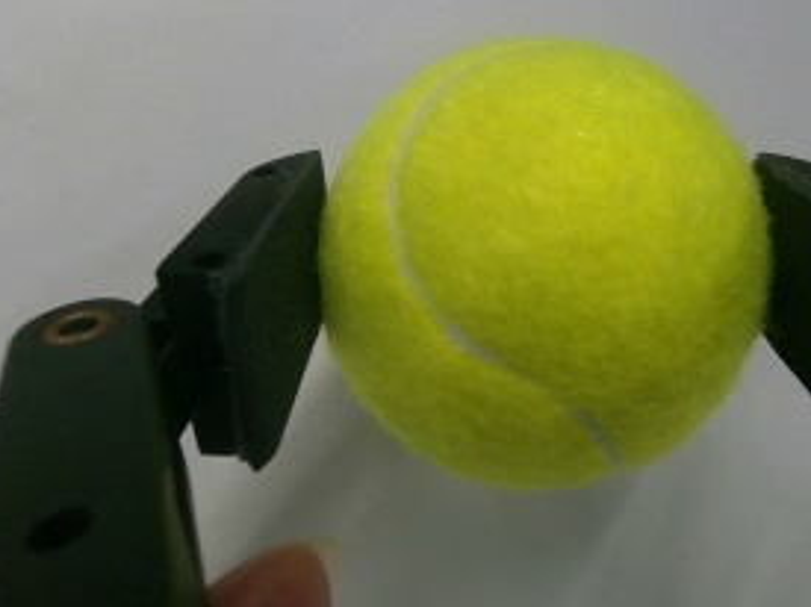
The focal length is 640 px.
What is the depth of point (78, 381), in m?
0.065
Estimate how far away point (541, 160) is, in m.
0.087
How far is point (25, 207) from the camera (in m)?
0.140
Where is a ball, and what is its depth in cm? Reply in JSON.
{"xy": [544, 260], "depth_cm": 8.4}
